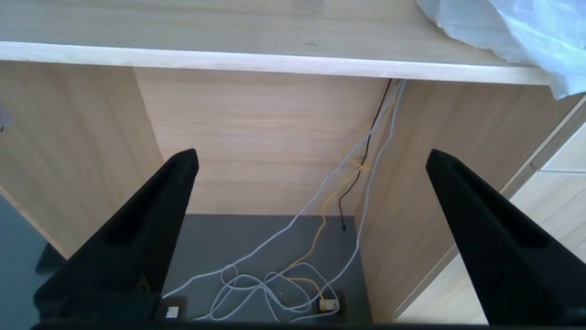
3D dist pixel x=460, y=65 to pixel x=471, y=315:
84.8 centimeters
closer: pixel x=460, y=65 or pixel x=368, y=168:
Pixel x=460, y=65
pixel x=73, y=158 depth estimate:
58.7 centimeters
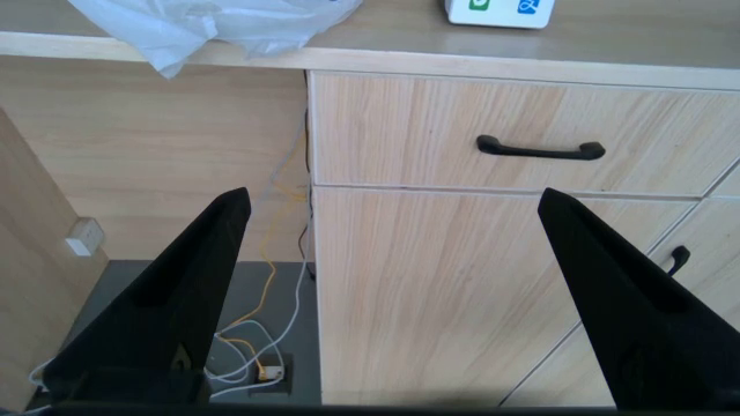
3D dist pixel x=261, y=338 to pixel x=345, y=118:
90.1 centimeters
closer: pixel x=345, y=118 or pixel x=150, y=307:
Pixel x=150, y=307
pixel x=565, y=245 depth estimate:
11.1 centimeters
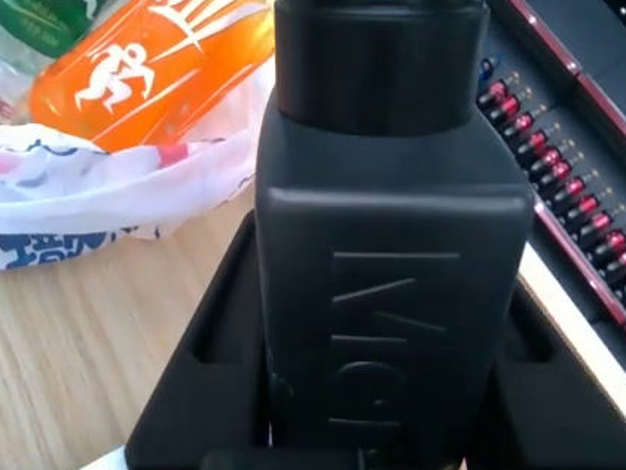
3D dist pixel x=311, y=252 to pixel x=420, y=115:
2.2 centimeters
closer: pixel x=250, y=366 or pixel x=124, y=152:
Pixel x=250, y=366
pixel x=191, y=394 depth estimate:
7.2 centimeters
